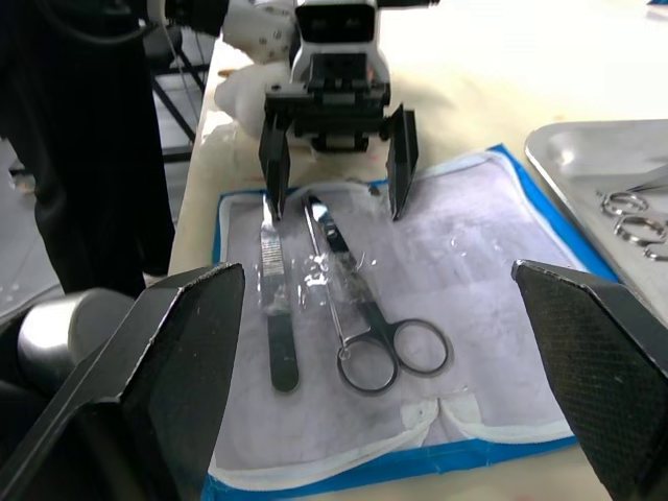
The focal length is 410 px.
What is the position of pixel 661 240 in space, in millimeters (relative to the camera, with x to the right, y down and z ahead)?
(186, -4, 229)

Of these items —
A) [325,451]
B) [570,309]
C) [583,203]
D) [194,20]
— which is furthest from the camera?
[194,20]

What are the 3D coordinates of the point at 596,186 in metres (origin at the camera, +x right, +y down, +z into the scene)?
(0.172, -0.041, 0.265)

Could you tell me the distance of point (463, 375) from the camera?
15.7 cm

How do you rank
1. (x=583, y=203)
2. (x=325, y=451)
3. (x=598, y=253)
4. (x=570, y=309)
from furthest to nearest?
(x=583, y=203) > (x=598, y=253) > (x=325, y=451) > (x=570, y=309)

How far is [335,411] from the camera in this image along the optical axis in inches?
5.82

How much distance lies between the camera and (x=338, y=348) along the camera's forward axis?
168 millimetres

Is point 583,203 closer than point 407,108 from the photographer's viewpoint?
Yes

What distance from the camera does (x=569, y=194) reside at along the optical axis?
9.75 inches

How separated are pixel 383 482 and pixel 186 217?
0.564ft

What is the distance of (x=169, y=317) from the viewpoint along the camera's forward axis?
2.50 inches

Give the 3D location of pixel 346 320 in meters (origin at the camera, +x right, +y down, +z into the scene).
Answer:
(0.005, 0.032, 0.178)

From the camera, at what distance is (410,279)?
0.638 feet

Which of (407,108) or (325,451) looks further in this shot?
(407,108)

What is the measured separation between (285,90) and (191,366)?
0.752 feet

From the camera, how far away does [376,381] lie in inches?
6.16

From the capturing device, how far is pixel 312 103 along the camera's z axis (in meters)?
0.26

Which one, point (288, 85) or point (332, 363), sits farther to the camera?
point (288, 85)

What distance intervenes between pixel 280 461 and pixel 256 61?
275mm

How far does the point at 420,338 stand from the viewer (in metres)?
0.17

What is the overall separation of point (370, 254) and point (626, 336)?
149mm

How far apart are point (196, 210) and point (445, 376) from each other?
0.541 feet
